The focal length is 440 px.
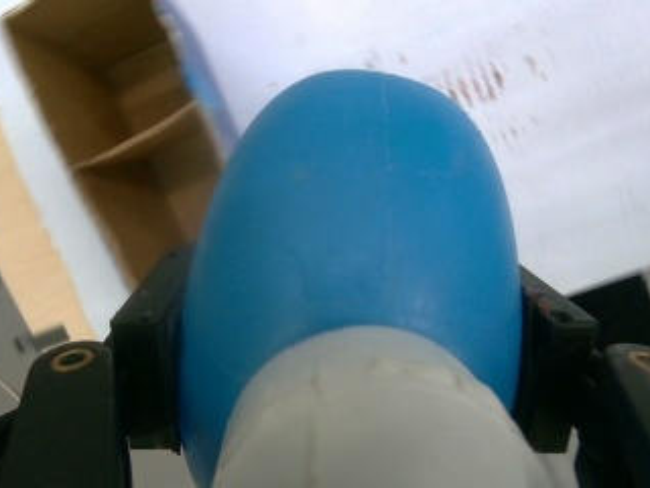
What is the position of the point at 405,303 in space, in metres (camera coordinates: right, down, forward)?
(0.012, 0.009, 0.069)

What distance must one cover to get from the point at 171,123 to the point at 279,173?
231mm

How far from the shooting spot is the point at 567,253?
487 millimetres

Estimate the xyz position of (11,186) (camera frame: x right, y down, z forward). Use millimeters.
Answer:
(-338, -63, 445)

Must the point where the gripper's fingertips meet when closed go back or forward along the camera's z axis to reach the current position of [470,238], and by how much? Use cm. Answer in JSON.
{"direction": "back", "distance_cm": 3.7}

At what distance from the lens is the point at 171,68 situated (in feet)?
1.364

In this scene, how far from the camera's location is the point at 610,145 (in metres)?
0.466

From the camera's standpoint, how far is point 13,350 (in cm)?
120.6

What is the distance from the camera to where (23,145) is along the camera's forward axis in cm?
43.3

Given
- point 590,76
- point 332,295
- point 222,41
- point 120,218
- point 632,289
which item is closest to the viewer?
point 332,295

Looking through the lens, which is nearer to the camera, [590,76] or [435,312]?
[435,312]

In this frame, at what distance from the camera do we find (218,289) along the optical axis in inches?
2.89

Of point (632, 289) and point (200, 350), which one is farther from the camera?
point (632, 289)

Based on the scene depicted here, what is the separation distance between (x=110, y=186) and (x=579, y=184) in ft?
1.469

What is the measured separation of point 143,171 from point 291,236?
0.372 metres

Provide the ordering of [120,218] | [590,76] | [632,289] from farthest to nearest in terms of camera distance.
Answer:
[632,289] → [590,76] → [120,218]

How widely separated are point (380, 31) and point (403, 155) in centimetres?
39.9

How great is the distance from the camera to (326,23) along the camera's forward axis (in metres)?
0.422

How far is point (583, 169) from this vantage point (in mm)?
469

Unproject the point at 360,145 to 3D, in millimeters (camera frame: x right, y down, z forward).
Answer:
(6, -17, 77)

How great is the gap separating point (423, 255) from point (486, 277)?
0.042ft

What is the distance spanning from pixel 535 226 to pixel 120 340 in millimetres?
480

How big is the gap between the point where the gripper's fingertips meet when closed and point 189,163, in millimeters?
354

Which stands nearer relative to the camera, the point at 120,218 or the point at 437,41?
the point at 120,218

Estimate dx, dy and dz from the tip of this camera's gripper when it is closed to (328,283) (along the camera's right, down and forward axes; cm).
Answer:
(0.1, -0.1, -4.5)

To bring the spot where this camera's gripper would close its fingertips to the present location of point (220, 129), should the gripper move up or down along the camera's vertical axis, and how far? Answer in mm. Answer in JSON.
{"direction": "up", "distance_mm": 88}

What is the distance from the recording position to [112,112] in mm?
385
